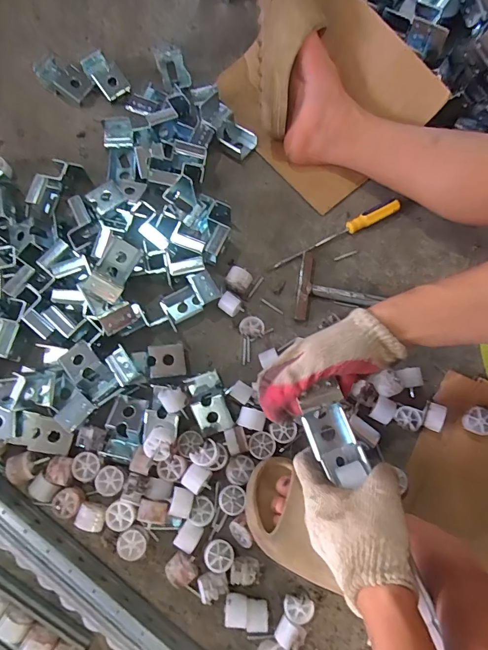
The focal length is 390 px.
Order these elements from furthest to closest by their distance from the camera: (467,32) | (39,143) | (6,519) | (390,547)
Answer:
(39,143) > (467,32) > (6,519) > (390,547)

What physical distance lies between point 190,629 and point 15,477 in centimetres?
28.9

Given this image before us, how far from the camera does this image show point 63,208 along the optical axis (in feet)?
2.062

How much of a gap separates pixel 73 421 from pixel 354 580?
375mm

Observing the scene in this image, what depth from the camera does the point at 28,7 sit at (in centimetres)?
73.6

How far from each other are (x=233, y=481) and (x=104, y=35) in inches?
31.54

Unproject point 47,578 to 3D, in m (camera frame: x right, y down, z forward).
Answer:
(-0.232, 0.299, 0.461)

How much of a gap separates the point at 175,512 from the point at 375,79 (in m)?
0.673

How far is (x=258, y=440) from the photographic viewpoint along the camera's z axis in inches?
20.30

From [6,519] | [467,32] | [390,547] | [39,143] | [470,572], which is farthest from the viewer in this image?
[39,143]

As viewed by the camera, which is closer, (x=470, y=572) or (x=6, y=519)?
(x=470, y=572)

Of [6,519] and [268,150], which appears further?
[268,150]

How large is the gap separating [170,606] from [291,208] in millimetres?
578

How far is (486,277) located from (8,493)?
591 millimetres

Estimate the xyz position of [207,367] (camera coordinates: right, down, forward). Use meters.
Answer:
(-0.053, 0.061, 0.565)

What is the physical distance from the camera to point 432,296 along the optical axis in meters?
0.348

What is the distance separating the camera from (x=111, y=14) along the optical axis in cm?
73.1

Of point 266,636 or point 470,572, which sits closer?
point 470,572

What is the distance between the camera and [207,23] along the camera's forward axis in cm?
73.0

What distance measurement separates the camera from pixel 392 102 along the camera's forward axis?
596 mm

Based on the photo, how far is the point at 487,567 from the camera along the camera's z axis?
477 mm

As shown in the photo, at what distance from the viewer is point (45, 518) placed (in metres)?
0.500

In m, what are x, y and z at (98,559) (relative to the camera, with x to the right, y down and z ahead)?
(-0.185, 0.299, 0.498)
